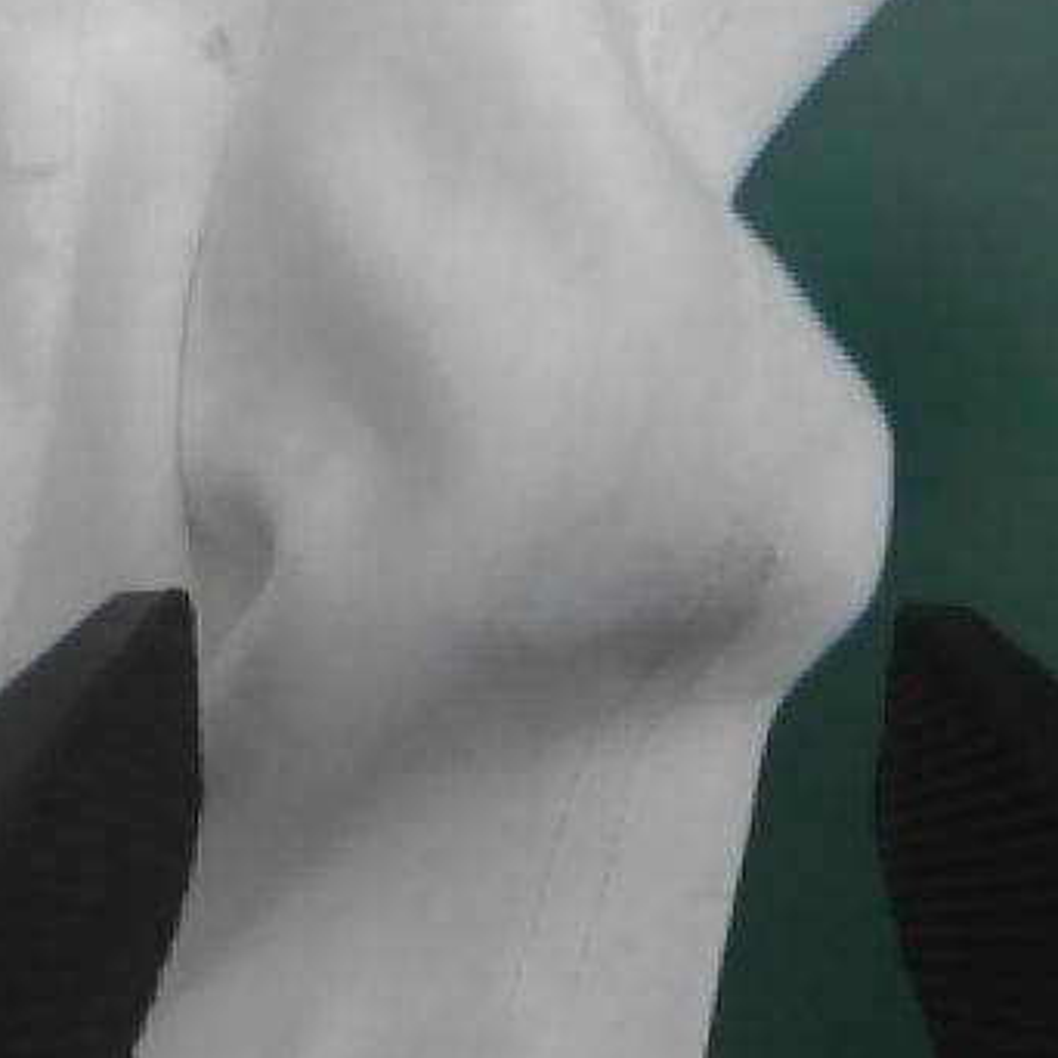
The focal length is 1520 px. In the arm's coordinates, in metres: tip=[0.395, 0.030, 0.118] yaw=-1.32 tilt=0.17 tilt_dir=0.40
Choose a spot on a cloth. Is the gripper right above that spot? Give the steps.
Cloth: pixel (159, 100)
Spot straight below the gripper: (541, 642)
Gap right in the image ≈ -0.037 m
Gap up in the image ≈ 0.046 m
Image right, in the arm's axes = (cos(yaw), sin(yaw)) = (cos(-1.32), sin(-1.32)) = (0.248, -0.969)
Image up, in the arm's axes = (-sin(yaw), cos(yaw)) = (0.969, 0.248)
Move = gap right × image right + gap up × image up = -0.037 × (0.248, -0.969) + 0.046 × (0.969, 0.248) = (0.035, 0.047) m
Goal = tip + move = (0.395, 0.030) + (0.035, 0.047) = (0.430, 0.077) m
Length of the move = √(0.035² + 0.047²) = 0.059 m
Lined up (within 0.02 m)? 0.059 ≥ 0.02, so no
